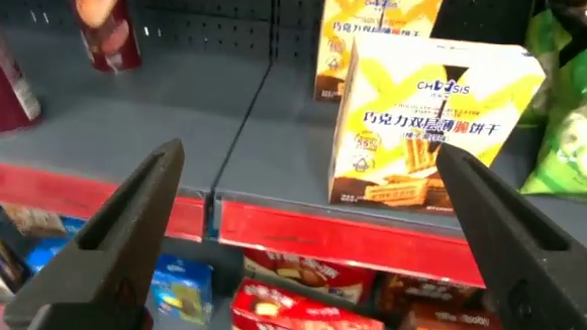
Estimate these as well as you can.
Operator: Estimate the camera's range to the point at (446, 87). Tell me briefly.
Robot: Around 212 millimetres.
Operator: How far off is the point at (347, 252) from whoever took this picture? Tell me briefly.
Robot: Estimated at 289 millimetres.
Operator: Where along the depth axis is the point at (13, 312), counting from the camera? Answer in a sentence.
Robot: It's 60 millimetres away.
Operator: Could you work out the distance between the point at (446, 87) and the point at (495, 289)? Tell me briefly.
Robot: roughly 155 millimetres
